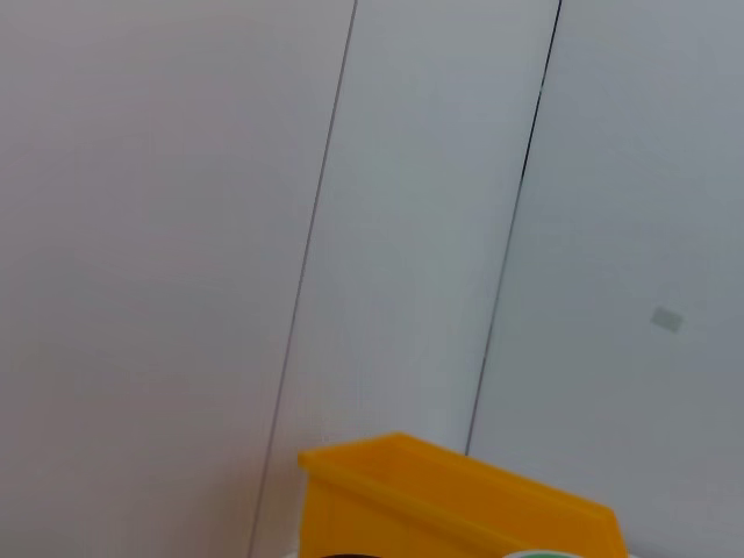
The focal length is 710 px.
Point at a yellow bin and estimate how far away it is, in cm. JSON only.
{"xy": [455, 501], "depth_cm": 56.7}
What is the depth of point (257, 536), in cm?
56.8
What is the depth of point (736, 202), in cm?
76.9
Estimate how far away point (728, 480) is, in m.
0.768
